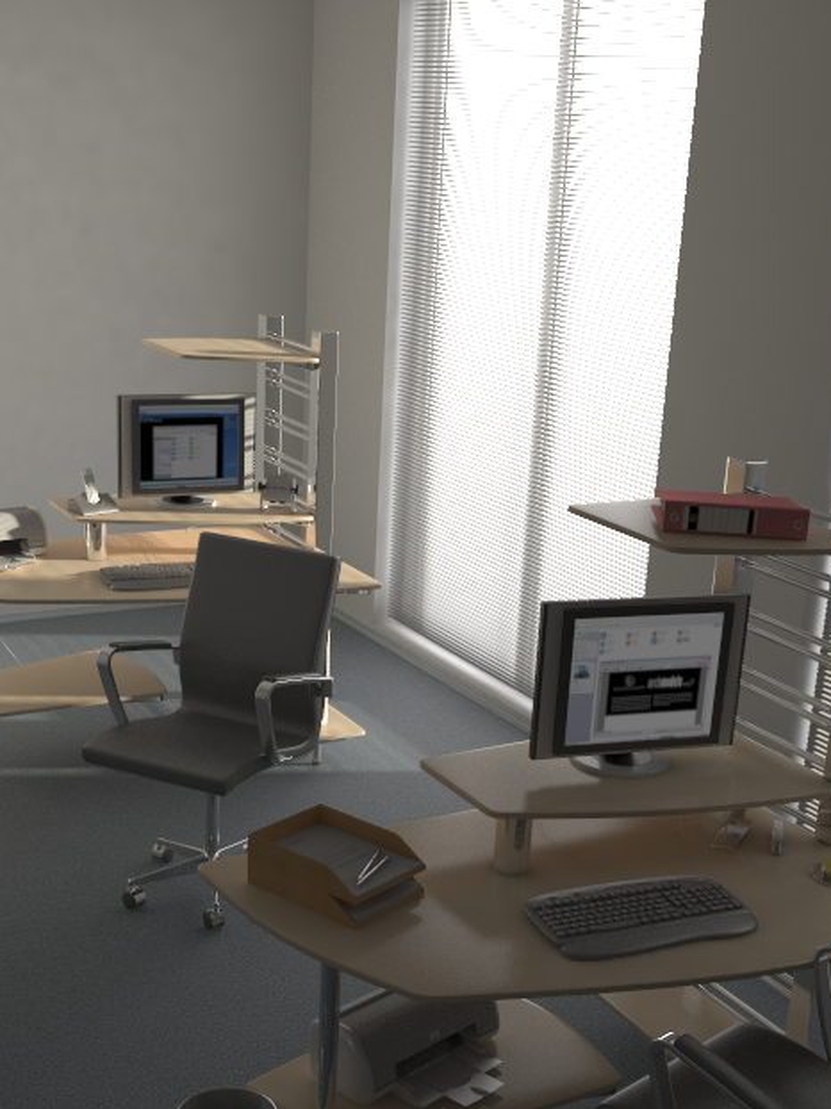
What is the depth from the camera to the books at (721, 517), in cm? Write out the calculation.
Opposite edges: (652, 508), (810, 519)
True size across the view ≈ 36.1 cm
Size in the image = √((810 - 652)² + (519 - 508)²) = 158 px
Focal length ≈ 1580 px
Depth = focal length × true size / size in the image = 1580 × 36.1 / 158 = 361.0 cm
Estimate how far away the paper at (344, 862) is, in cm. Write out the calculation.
Opposite edges: (275, 842), (422, 869)
True size across the view ≈ 31.9 cm
Size in the image = √((422 - 275)² + (869 - 842)²) = 149 px
Depth = focal length × true size / size in the image = 1580 × 31.9 / 149 = 338.3 cm
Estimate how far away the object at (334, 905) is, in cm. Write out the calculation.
Opposite edges: (265, 890), (419, 883)
True size across the view ≈ 33.1 cm
Size in the image = √((419 - 265)² + (890 - 883)²) = 154 px
Depth = focal length × true size / size in the image = 1580 × 33.1 / 154 = 339.6 cm
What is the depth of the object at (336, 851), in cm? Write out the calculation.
Opposite edges: (248, 847), (424, 864)
True size across the view ≈ 37.7 cm
Size in the image = √((424 - 248)² + (864 - 847)²) = 177 px
Depth = focal length × true size / size in the image = 1580 × 37.7 / 177 = 336.5 cm
